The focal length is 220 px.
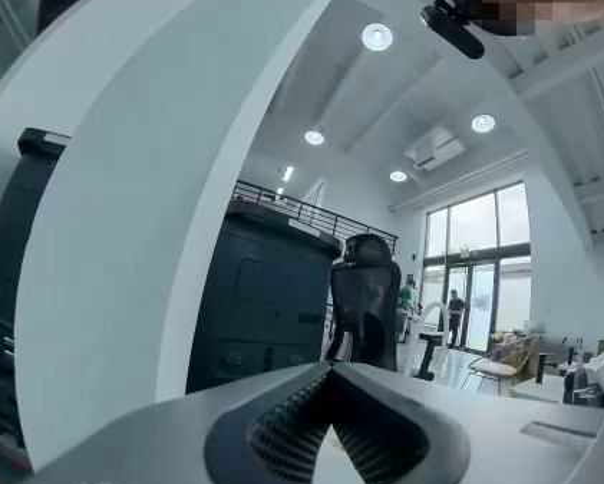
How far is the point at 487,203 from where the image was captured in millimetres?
4338

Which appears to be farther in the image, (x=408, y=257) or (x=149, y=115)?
(x=408, y=257)

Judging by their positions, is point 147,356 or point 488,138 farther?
point 488,138

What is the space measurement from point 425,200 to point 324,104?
4041 mm

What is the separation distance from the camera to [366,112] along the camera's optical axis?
477.0 cm

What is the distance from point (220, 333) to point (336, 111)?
5778 mm

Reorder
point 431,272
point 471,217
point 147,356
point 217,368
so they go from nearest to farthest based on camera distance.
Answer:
point 147,356, point 217,368, point 471,217, point 431,272

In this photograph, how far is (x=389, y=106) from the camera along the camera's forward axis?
170.93 inches

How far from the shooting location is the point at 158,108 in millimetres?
233

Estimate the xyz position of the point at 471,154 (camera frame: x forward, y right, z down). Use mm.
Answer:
(4350, 4218, -2335)

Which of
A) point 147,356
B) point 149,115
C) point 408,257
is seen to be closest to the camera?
point 147,356

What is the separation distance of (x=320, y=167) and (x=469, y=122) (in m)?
4.12

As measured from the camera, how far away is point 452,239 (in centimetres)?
513.2

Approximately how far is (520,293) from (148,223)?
18.409 ft

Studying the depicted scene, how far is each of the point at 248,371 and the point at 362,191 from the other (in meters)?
6.68

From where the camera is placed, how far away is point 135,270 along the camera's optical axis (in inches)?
8.00

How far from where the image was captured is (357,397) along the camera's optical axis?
6.7 cm

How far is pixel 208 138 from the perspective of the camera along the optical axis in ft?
0.82

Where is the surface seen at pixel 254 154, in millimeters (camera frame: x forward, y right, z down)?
(5820, -1331, -2414)

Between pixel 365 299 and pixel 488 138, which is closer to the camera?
pixel 365 299

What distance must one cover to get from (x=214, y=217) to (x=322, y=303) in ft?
1.93

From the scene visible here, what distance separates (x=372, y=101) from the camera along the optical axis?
4.40m

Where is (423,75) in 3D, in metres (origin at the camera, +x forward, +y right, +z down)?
(3.275, 2.260, -3.337)
